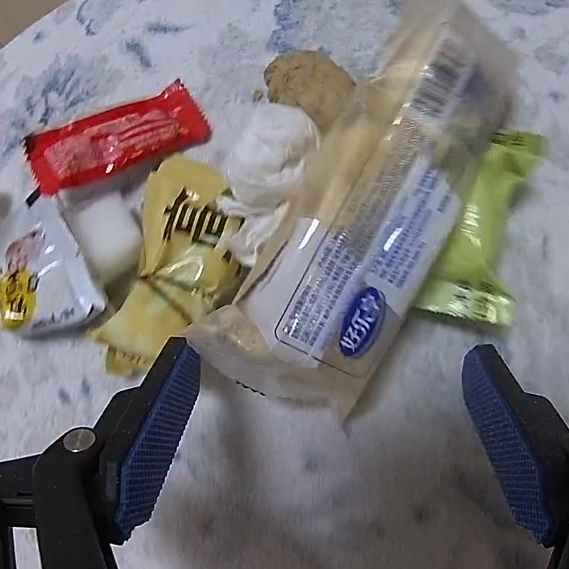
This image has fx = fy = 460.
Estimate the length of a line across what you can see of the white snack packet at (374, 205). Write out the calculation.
Physical size ≈ 4.5 cm
Edge pixels: (307, 164), (441, 247)
Size in pixels = sqrt((441 - 307)^2 + (247 - 164)^2) = 158 px
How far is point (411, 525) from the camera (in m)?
0.125
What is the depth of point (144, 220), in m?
0.152
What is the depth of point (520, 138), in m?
0.146
